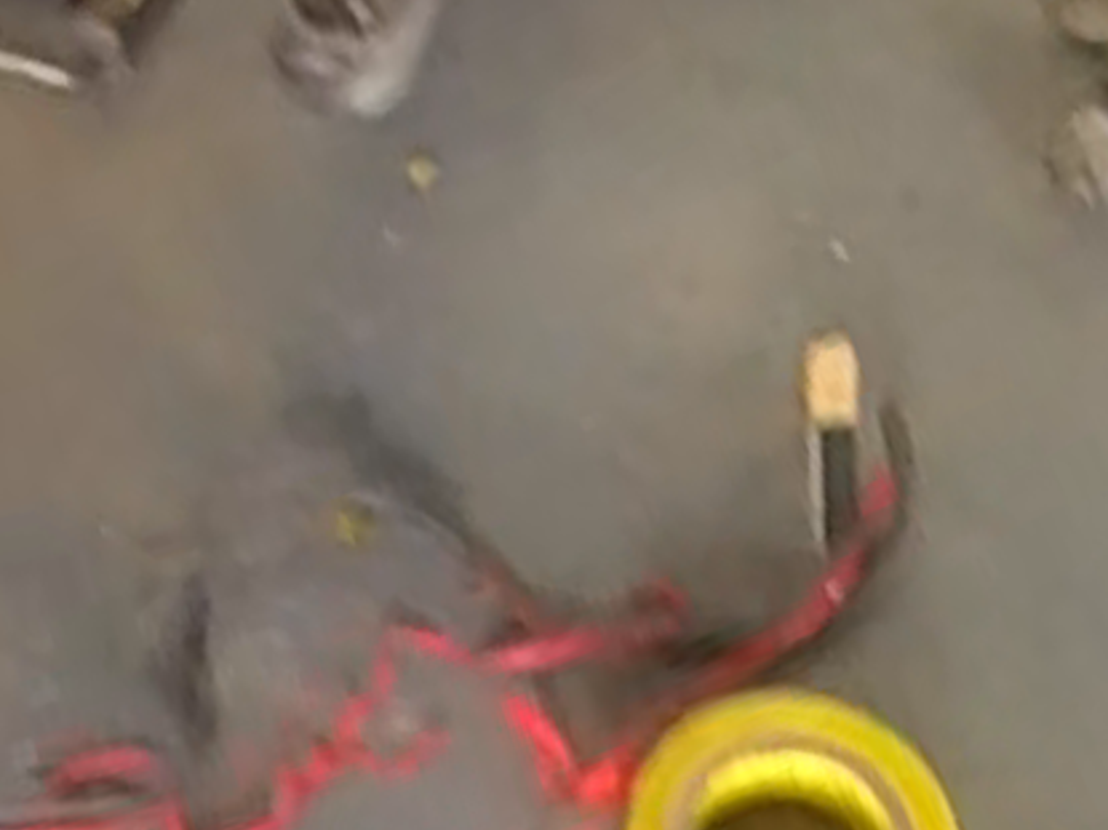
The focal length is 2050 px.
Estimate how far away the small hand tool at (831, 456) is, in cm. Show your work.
Opposite edges: (831, 332), (831, 550)
Actual size across the view ≈ 9.2 cm
Apparent size = 550 - 332 = 218 px
Distance = focal length * actual size / apparent size = 2050 * 9.2 / 218 = 86.5 cm
